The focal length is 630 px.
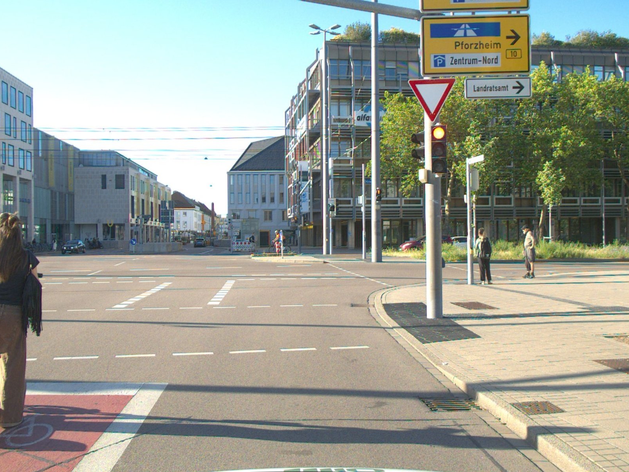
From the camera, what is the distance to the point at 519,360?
749cm

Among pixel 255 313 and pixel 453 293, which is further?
pixel 453 293

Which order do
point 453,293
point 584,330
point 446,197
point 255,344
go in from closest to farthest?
1. point 255,344
2. point 584,330
3. point 453,293
4. point 446,197

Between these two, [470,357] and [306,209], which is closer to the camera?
[470,357]

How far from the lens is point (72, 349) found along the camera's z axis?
8169 mm

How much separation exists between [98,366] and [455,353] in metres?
4.32

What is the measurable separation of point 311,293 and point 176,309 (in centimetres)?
422

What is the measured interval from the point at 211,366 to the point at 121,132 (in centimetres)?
2825

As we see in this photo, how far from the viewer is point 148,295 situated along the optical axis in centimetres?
1521

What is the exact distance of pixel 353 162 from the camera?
66.0 meters

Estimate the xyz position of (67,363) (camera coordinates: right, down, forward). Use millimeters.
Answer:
(-2888, 1422, 7365)

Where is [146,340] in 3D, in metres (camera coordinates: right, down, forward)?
(-2.36, 1.40, 8.88)

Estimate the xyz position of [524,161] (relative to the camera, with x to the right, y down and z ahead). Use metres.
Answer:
(18.72, -6.33, 57.02)

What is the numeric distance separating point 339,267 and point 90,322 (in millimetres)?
15854

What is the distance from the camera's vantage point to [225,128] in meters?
33.8

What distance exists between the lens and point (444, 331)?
963 centimetres

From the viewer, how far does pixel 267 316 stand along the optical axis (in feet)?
37.9

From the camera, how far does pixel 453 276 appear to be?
2198cm

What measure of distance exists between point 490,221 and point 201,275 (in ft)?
195

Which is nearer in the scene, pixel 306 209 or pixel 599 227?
pixel 306 209

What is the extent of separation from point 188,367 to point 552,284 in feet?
43.2

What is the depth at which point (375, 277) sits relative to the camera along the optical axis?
69.6 feet

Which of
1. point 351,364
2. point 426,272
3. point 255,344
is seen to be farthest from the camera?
point 426,272
